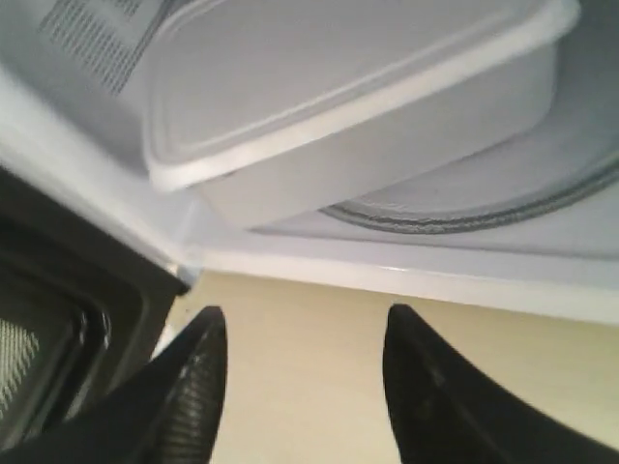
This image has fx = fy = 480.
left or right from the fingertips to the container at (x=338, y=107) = right
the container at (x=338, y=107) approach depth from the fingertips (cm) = 8.8
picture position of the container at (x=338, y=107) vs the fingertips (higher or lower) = higher
